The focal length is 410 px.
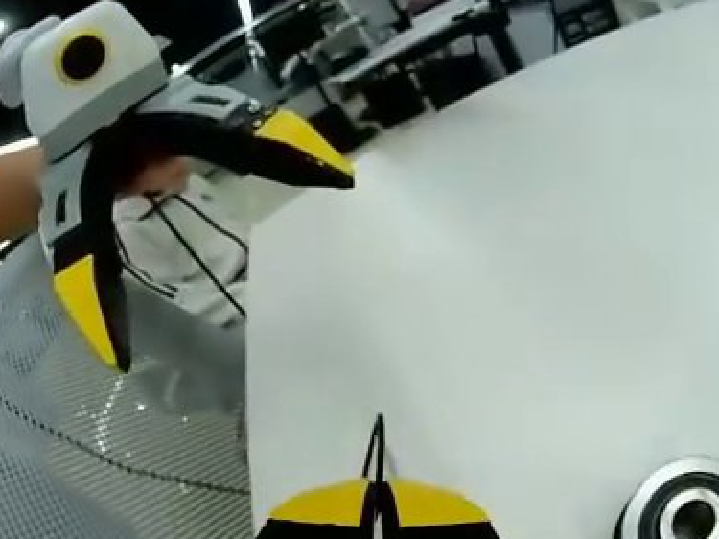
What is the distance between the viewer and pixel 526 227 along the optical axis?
0.230 meters

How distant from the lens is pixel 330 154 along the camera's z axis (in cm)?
15.4

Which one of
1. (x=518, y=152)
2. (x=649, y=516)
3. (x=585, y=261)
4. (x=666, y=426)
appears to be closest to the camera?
(x=649, y=516)

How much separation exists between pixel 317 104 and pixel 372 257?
11.443 feet

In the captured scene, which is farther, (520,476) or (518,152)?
(518,152)

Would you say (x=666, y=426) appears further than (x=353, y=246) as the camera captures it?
No

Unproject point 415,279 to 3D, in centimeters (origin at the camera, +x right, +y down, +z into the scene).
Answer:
(3.4, 0.6, 24.8)

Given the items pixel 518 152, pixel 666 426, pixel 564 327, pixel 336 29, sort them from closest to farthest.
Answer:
1. pixel 666 426
2. pixel 564 327
3. pixel 518 152
4. pixel 336 29

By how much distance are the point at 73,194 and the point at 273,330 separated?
17.3 cm

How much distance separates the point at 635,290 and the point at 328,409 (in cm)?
16.0

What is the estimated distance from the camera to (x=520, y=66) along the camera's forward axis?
24.54 inches

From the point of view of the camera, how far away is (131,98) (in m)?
0.176

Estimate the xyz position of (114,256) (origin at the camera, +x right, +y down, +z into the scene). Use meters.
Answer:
(-0.104, -0.006, 0.149)

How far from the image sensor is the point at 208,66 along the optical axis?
4.208 m

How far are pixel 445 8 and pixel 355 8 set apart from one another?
451.1cm

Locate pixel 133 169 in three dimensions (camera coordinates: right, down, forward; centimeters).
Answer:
(-13.2, -5.8, 20.4)

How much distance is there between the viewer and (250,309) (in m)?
0.336

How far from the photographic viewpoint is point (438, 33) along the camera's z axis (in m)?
0.518

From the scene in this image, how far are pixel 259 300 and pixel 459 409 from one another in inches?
8.88

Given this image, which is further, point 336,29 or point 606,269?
point 336,29

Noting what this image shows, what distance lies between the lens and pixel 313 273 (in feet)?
1.073

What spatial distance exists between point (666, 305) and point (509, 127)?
28.0 centimetres

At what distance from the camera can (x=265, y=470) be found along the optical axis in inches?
7.20
